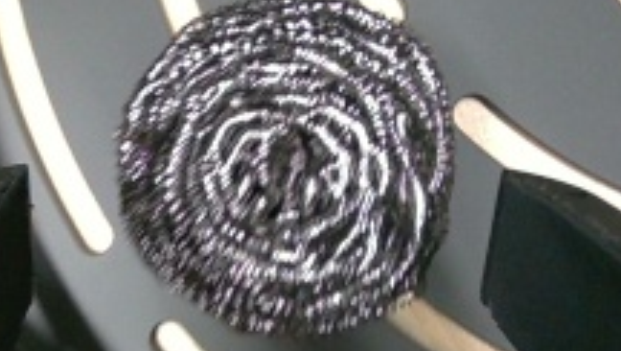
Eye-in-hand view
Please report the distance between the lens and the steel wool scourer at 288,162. 9.9 centimeters
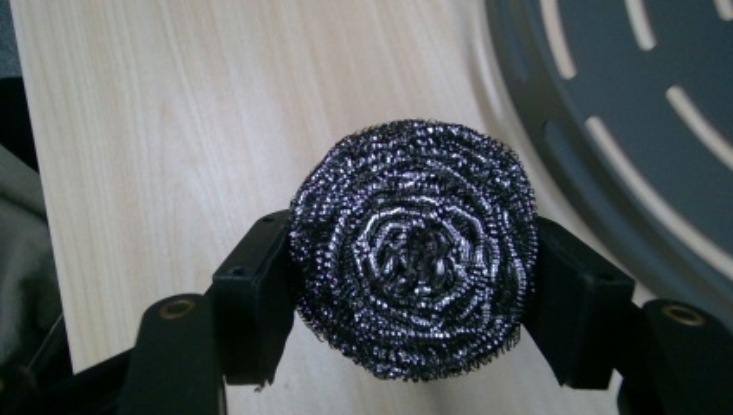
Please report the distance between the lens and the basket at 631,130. 17.5 centimeters
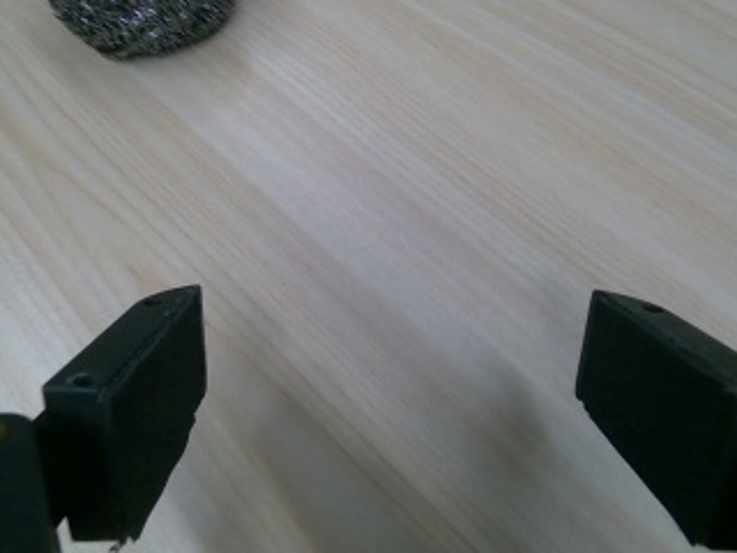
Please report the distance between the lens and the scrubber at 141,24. 14.1 centimeters
